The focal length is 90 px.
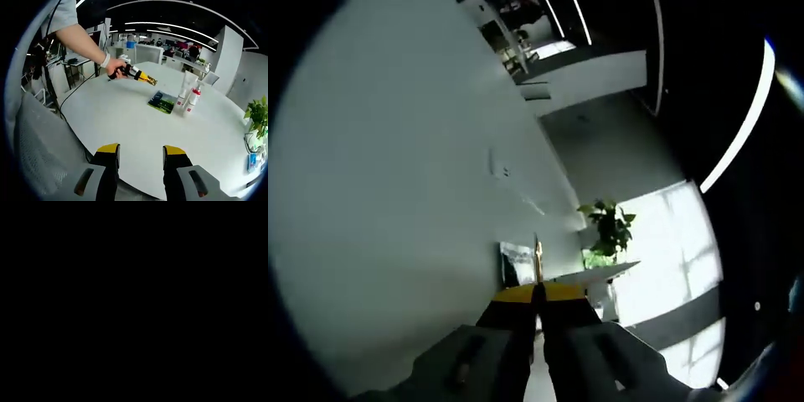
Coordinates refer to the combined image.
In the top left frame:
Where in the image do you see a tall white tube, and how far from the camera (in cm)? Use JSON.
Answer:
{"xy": [183, 89], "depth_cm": 33.3}

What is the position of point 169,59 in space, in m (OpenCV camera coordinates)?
(0.772, -1.208, 2.028)

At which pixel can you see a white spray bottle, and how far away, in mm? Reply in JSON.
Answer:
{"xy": [193, 100], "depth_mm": 306}

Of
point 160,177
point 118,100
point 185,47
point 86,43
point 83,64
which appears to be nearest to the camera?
point 160,177

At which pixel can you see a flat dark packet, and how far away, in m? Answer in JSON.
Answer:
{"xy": [162, 101], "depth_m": 0.425}

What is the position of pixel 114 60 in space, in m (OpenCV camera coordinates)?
(-0.110, -0.197, 0.346)

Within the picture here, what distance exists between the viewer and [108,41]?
117.58 inches

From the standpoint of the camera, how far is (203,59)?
3.72 meters

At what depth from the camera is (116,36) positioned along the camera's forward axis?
12.416ft

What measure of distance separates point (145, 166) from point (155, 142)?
8.3 cm

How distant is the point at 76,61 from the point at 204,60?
18.723 ft

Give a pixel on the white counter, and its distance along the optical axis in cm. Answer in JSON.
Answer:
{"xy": [125, 121], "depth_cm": 31.4}

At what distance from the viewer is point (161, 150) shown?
242 mm

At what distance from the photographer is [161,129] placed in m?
0.31

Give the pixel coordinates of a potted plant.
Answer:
(256,115)

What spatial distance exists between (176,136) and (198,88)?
214mm

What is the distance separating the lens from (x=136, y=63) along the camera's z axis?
4.294ft

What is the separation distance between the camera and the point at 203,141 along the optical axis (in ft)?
0.89

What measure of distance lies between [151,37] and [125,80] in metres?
5.31

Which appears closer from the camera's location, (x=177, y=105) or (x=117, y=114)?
(x=117, y=114)

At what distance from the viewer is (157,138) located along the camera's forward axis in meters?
0.28

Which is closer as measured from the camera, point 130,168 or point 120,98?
point 130,168
